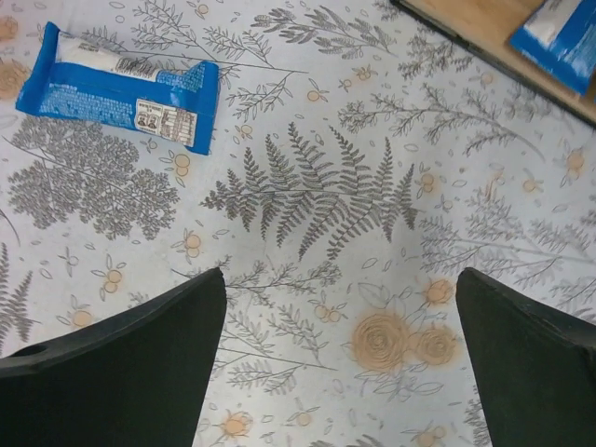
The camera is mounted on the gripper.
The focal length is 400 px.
Tell me the sideways offset of the blue candy bag at (88, 84) relative to the end effector.
Options: 173 mm to the right | 173 mm to the left
173 mm to the left
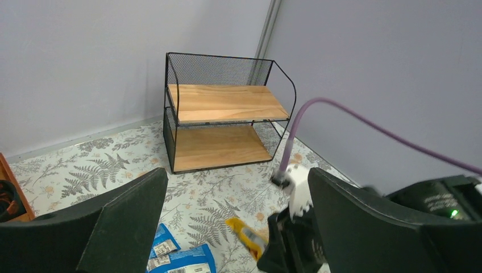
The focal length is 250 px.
Tell me the sideways offset of the blue candy bag at (193, 261) relative to the end effector.
Options: 89 mm to the left | 89 mm to the right
89 mm to the left
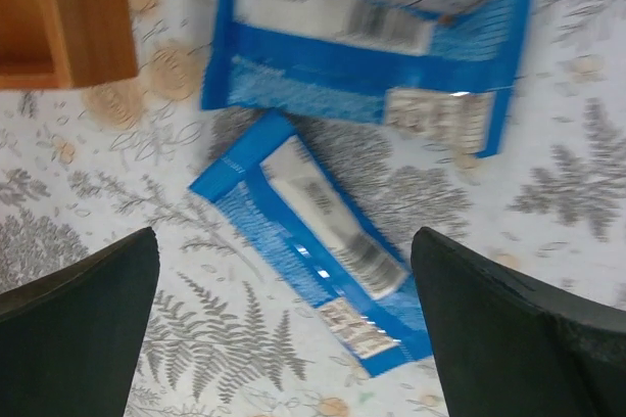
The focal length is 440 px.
Tell me the sideways offset of the blue candy bag at (266, 184) relative to the end effector.
9 mm to the left
